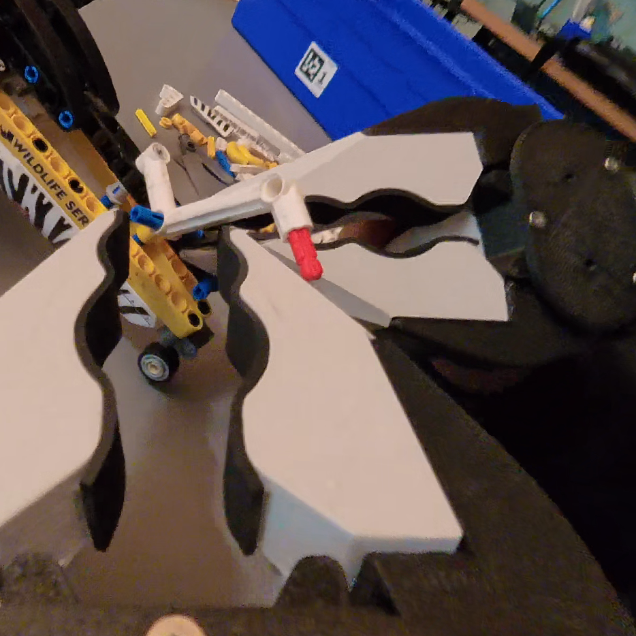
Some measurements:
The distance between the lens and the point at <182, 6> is 49.3 cm.
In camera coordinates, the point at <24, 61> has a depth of 13.6 cm.
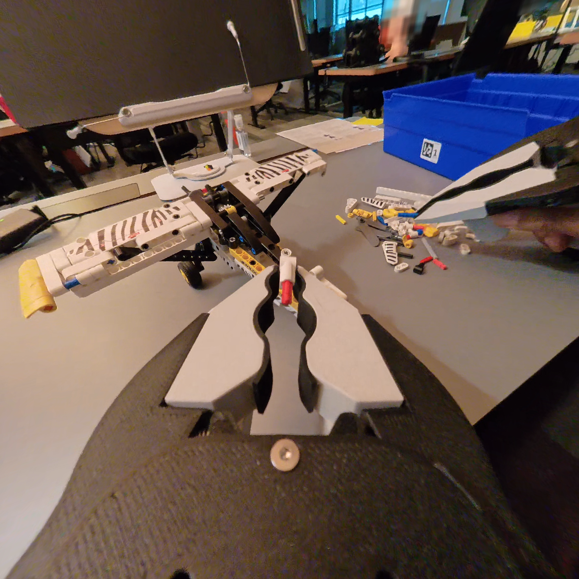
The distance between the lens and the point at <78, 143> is 150.7 cm.
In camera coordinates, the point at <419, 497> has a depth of 4.5 cm.
